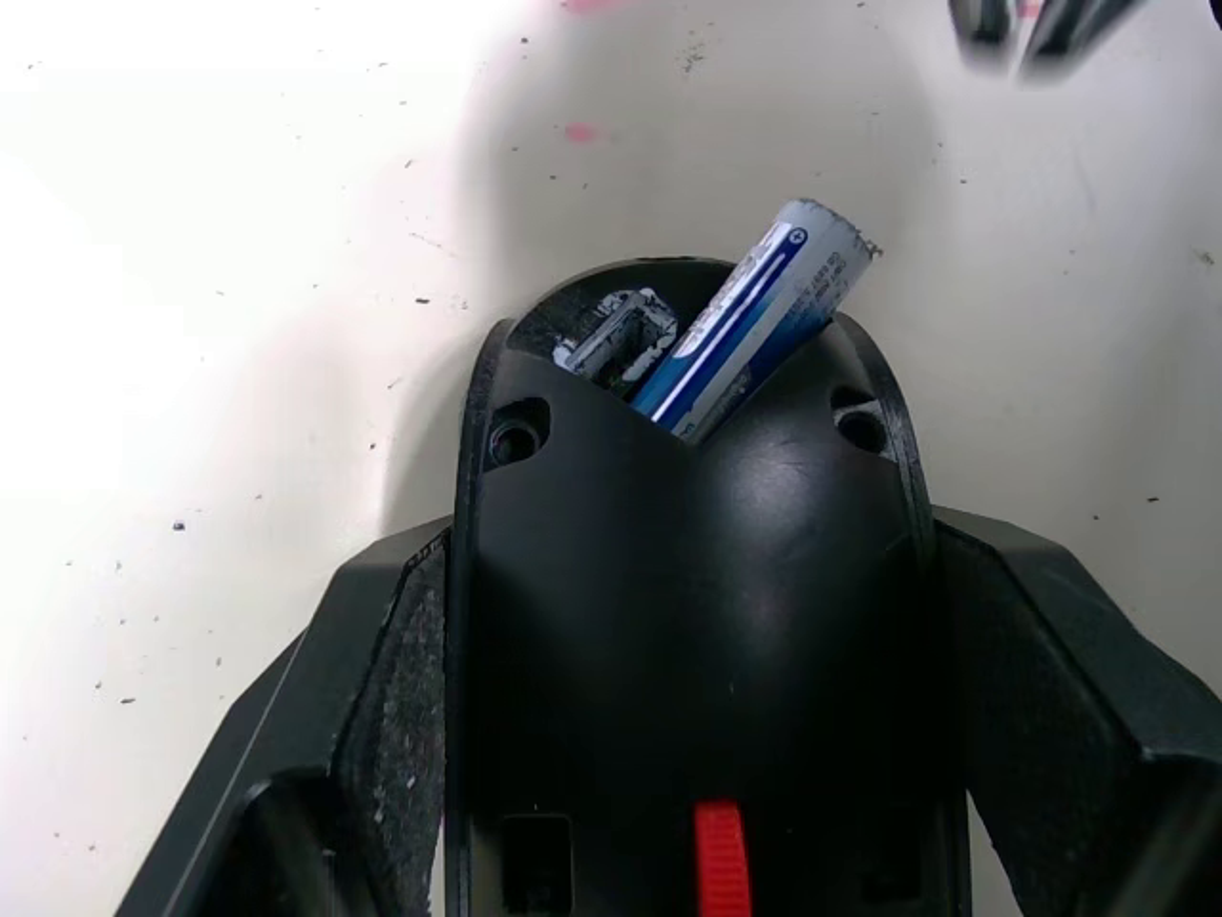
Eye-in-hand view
How wide does the hand have to open to take the blue battery in m? Answer: ~0.012 metres
Find the depth of the blue battery. I need it in m. Answer: ~0.096 metres
